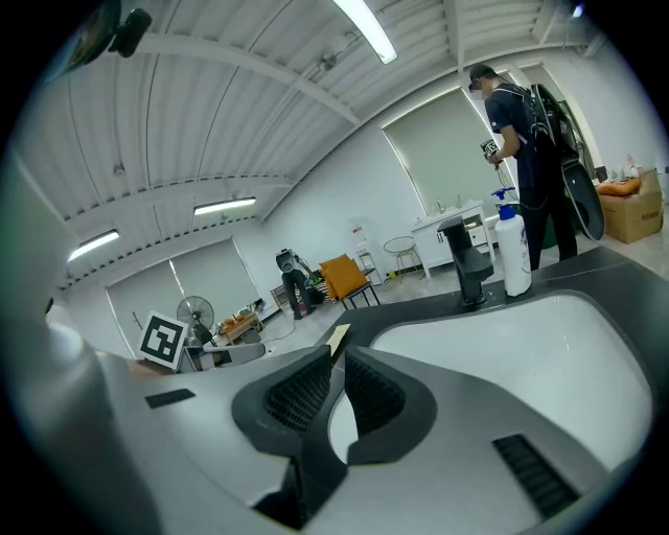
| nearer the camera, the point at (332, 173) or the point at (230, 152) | The point at (230, 152). |
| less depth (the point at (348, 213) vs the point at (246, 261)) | The point at (348, 213). |
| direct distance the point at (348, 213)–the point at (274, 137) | 189 cm. |
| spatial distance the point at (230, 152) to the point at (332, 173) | 192 cm. |
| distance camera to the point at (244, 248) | 412 cm. |
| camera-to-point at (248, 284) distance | 414 cm. |
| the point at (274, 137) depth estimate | 192 cm. |
